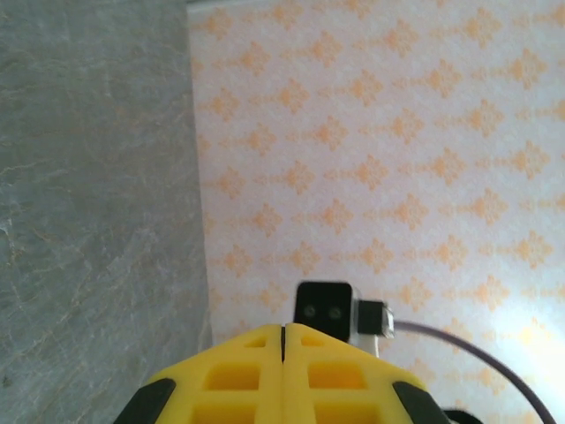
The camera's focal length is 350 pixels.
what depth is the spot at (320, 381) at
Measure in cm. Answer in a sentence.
Along the camera's viewing axis, the spot at (320, 381) is 7.2 centimetres out.

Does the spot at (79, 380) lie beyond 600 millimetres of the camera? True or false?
false

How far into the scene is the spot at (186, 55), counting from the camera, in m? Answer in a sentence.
In camera coordinates, the spot at (186, 55) has a depth of 0.550 metres.

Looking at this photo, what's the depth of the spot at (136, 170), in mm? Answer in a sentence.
Along the camera's viewing axis, the spot at (136, 170) is 396 millimetres out.

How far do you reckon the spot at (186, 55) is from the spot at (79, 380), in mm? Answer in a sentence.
Taking depth into account, the spot at (186, 55) and the spot at (79, 380) are 470 millimetres apart.

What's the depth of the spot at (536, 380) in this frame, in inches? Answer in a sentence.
The spot at (536, 380) appears at a camera distance of 22.6 inches.

